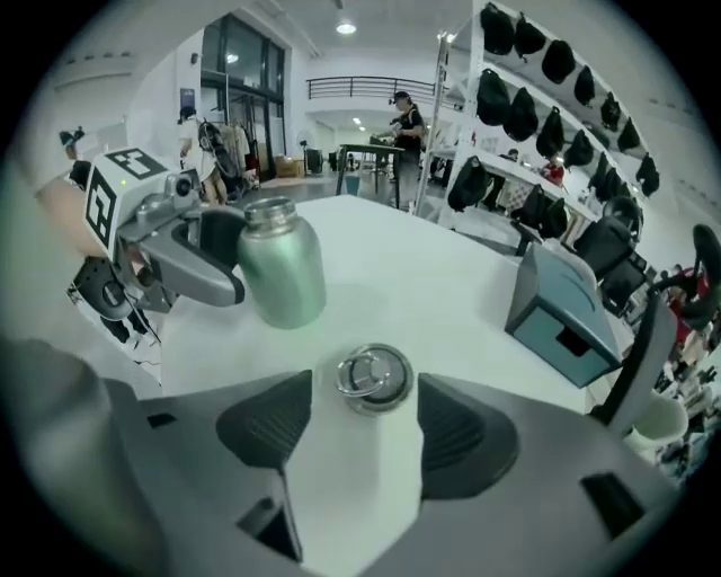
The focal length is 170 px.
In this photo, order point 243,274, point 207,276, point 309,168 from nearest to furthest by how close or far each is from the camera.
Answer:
point 207,276, point 243,274, point 309,168

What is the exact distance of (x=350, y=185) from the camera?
91.76 inches

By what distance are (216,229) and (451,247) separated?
0.400m

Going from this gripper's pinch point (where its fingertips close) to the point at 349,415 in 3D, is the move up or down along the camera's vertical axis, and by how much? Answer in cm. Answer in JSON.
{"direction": "down", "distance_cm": 4.4}

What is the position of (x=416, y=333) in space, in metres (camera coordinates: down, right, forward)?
(0.047, 0.057, 0.176)

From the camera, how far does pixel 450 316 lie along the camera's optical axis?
196mm

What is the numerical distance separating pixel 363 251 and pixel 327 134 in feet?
20.011

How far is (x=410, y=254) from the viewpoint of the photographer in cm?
30.3

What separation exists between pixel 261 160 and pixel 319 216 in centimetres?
480.2

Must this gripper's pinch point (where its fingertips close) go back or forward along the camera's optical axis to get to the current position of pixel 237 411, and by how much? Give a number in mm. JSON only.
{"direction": "back", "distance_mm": 63}

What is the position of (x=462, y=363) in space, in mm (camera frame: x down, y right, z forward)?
(74, 99, 149)

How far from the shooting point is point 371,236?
35.0 cm

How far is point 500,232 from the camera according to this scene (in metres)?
0.774

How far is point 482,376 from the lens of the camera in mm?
137

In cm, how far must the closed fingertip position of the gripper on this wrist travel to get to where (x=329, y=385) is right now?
4.2

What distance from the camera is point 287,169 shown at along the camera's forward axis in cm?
371.3

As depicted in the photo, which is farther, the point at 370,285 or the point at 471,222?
the point at 471,222

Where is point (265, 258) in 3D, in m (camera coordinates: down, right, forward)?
(-0.023, -0.071, 0.112)

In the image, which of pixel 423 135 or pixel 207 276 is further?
pixel 423 135

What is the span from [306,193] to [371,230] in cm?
280.1

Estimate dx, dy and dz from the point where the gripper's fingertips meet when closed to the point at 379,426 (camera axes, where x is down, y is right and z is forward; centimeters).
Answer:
(5.1, 1.9, 0.2)

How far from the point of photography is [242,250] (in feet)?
0.367

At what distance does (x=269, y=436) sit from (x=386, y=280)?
216 millimetres

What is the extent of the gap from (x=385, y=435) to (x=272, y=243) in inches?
6.46

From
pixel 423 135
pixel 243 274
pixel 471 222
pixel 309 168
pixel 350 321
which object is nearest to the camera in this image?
pixel 243 274

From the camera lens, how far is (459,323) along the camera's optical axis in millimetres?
188

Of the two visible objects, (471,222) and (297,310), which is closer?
(297,310)
